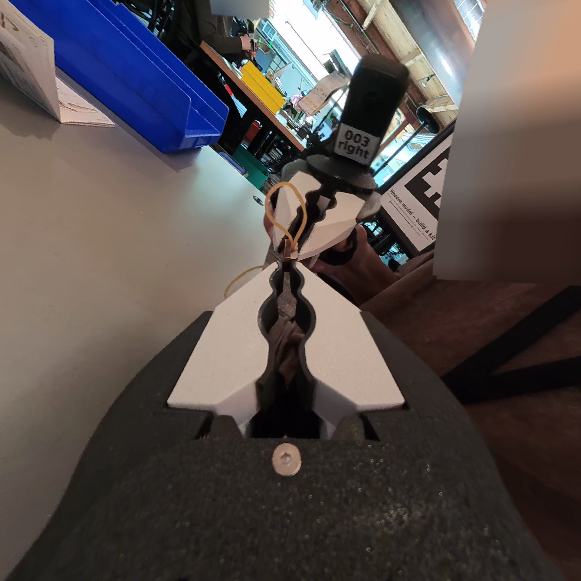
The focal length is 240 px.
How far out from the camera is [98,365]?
165 millimetres

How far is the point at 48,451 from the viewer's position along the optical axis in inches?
4.99

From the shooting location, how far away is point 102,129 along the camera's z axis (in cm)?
34.3

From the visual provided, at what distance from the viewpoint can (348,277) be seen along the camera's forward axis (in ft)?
1.127

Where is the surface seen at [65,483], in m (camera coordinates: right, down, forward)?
(-0.115, 0.098, 0.124)

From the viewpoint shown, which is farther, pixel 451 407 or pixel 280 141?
pixel 280 141

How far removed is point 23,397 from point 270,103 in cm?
185.8

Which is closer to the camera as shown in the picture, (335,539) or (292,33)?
(335,539)

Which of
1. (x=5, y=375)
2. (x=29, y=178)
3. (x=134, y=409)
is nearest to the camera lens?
(x=134, y=409)

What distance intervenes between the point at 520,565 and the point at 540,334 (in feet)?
0.613

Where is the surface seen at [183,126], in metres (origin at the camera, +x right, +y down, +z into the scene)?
(-0.171, -0.261, 0.388)

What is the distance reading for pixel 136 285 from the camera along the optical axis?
0.735 ft

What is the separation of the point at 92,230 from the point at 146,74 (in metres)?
0.285

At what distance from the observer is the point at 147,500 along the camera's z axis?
4.4 cm

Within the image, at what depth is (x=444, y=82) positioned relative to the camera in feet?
10.920

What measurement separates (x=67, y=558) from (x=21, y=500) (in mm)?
127

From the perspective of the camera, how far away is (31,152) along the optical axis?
23.6 centimetres
